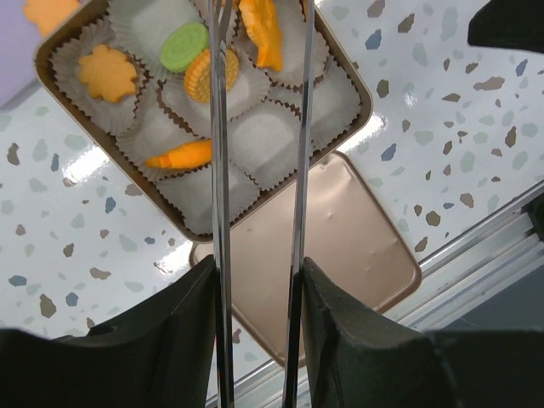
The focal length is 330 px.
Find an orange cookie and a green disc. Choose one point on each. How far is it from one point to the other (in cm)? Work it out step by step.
Orange cookie: pixel (108, 76), depth ≈ 26.4 cm
Green disc: pixel (185, 42), depth ≈ 25.4 cm
Gap across the image ≈ 6.9 cm
Depth gap = 26.4 - 25.4 = 1.0 cm
Straight-line distance = √(gap across the image² + depth gap²) = √(6.9² + 1.0²) = 7.0 cm
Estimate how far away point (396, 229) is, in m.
0.34
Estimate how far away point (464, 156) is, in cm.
33.4
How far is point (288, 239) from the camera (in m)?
0.33
